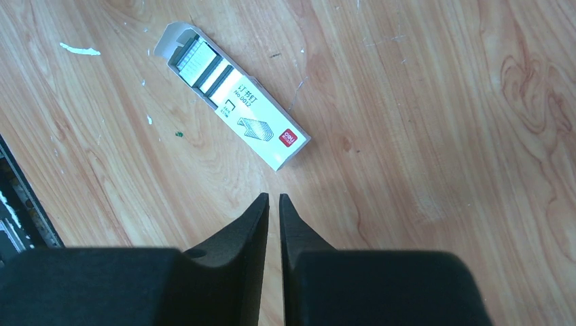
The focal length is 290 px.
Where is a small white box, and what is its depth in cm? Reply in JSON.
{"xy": [231, 91], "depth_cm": 17.4}
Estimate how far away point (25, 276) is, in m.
0.032
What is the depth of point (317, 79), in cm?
18.1
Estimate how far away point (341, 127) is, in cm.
18.5
